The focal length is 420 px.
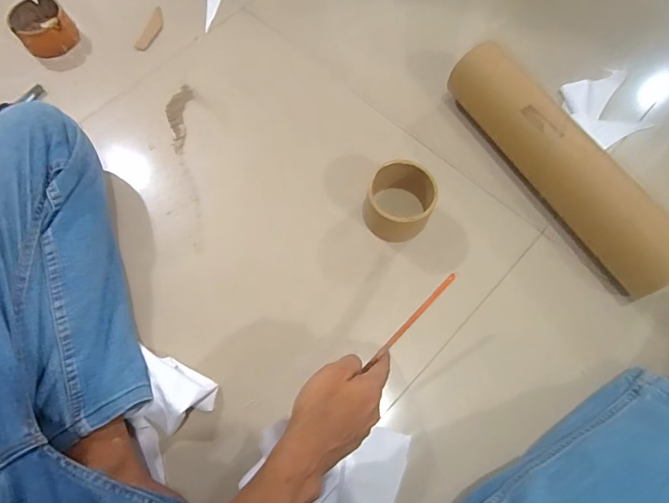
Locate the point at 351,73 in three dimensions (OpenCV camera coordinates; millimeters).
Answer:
(26, -270, 640)

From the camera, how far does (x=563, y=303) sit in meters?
0.517

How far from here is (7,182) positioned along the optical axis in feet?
1.474

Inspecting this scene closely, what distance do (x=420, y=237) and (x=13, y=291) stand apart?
45.8 cm

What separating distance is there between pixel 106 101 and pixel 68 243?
0.987ft

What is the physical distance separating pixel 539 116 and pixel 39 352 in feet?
2.044

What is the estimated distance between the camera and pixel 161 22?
706 millimetres

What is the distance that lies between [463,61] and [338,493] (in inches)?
21.60

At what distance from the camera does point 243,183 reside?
592 millimetres

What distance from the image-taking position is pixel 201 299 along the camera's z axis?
53.3 cm

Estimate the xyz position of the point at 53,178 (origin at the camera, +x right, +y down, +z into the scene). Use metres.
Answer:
(-0.314, -0.082, 0.470)

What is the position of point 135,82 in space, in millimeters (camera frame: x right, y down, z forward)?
(-314, -267, 667)

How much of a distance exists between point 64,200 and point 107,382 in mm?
208

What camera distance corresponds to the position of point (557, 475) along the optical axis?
15.32 inches

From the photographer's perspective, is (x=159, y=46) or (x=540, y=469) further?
(x=159, y=46)

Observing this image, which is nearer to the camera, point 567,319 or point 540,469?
point 540,469

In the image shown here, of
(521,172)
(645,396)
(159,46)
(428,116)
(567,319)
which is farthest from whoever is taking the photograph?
(159,46)

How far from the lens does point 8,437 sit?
358 mm

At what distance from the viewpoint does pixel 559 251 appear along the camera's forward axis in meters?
0.541

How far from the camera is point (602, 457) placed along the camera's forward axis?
0.394 metres

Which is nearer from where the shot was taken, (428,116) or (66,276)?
(66,276)

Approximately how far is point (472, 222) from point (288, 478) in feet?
1.271

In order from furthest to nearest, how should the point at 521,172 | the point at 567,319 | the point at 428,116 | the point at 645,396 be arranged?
the point at 428,116
the point at 521,172
the point at 567,319
the point at 645,396
